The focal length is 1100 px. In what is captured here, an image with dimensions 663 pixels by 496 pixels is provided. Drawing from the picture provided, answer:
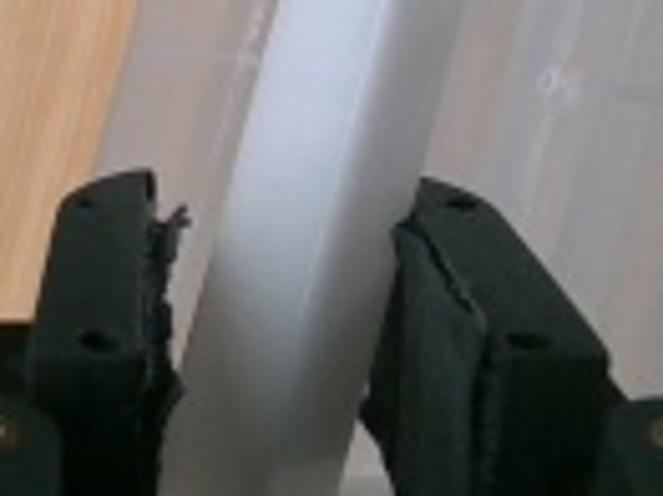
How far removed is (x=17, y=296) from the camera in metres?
0.46

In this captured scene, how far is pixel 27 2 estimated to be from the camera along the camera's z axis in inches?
18.98

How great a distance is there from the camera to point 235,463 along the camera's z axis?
10.6 cm

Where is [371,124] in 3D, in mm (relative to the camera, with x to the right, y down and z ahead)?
(3, -12, 103)

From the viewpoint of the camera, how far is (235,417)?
107 mm

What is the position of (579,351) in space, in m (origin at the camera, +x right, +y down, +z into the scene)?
(0.018, 0.007, 0.084)

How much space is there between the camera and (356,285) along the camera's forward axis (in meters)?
0.11

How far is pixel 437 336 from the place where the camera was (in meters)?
0.09

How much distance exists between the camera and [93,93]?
45.0cm

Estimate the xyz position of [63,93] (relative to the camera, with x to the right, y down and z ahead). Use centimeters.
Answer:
(-11.6, -6.6, 46.0)

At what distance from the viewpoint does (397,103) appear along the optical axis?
0.10 m

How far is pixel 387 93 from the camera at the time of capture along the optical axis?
10.4cm
